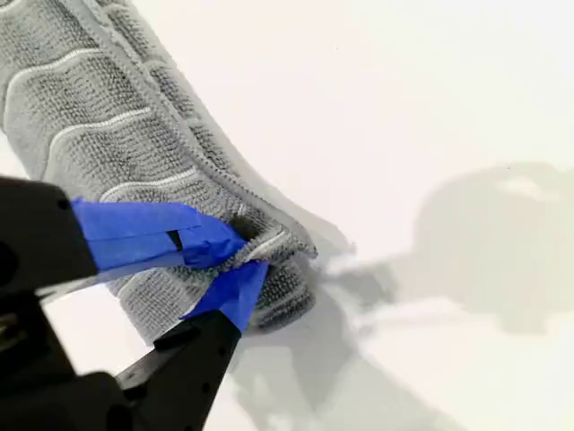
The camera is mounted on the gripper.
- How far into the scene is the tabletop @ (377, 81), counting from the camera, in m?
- 0.136 m.
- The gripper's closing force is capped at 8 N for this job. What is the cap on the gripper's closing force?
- 8 N
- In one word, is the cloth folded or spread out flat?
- Folded
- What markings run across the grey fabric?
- Thin, pale stripes run across it at intervals.
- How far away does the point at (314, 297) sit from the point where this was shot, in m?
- 0.169 m.
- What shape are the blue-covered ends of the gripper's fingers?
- They taper toward the tips, a bit like blunt wedges.
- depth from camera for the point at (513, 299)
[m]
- 0.147 m.
